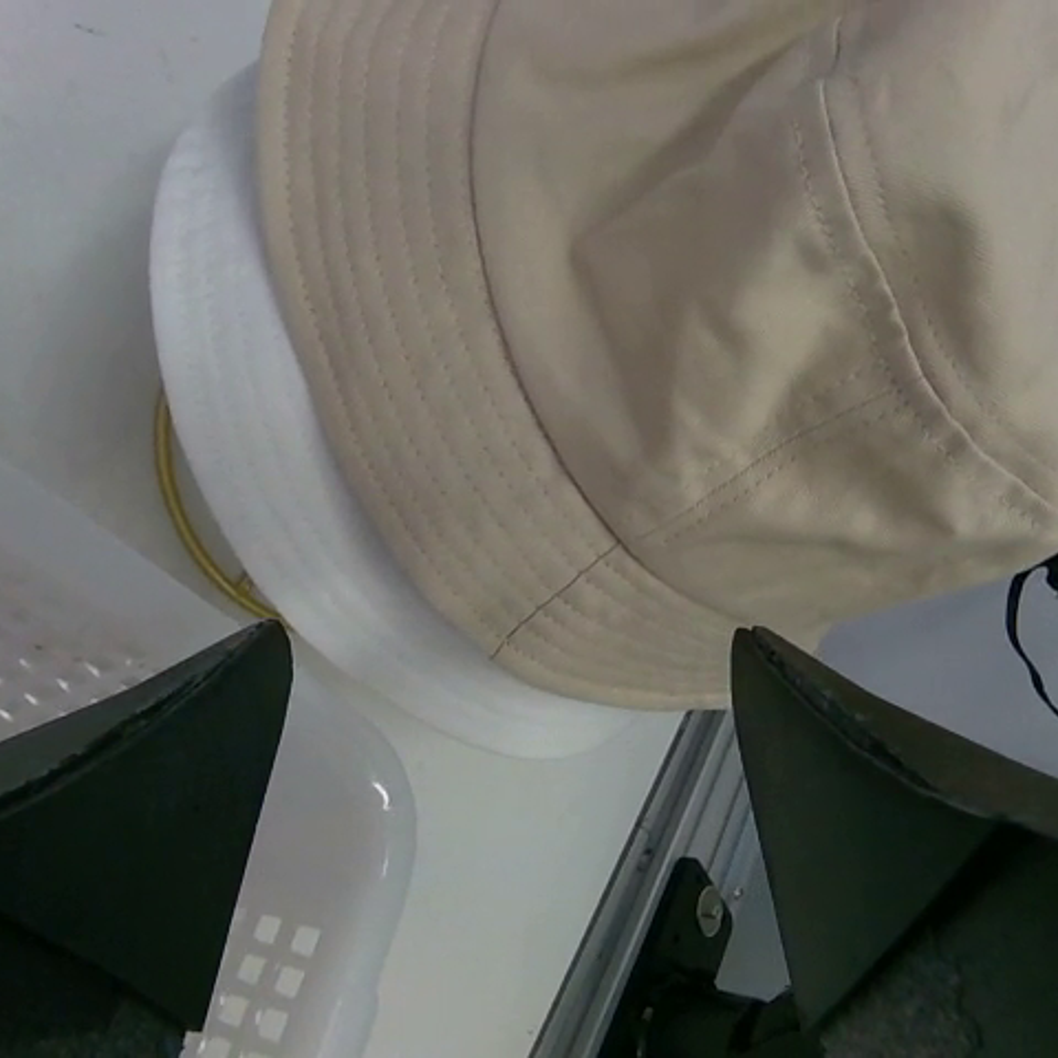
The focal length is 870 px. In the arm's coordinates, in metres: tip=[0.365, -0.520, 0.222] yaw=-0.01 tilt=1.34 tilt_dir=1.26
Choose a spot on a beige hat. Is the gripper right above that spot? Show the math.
Beige hat: pixel (706, 320)
Going straight down, the gripper lands at: (43, 709)
Gap right in the image ≈ 0.025 m
Gap up in the image ≈ 0.065 m
Image right, in the arm's axes = (cos(yaw), sin(yaw)) = (cos(-0.01), sin(-0.01)) = (1.000, -0.010)
Image up, in the arm's axes = (-sin(yaw), cos(yaw)) = (0.010, 1.000)
Move = gap right * image right + gap up * image up = 0.025 * (1.000, -0.010) + 0.065 * (0.010, 1.000) = (0.026, 0.065) m
New position = tip + move = (0.365, -0.520) + (0.026, 0.065) = (0.391, -0.455) m
Distance to move = sqrt(0.026^2 + 0.065^2) = 0.070 m
Lined up (within 0.02 m)? 0.070 >= 0.02, so no
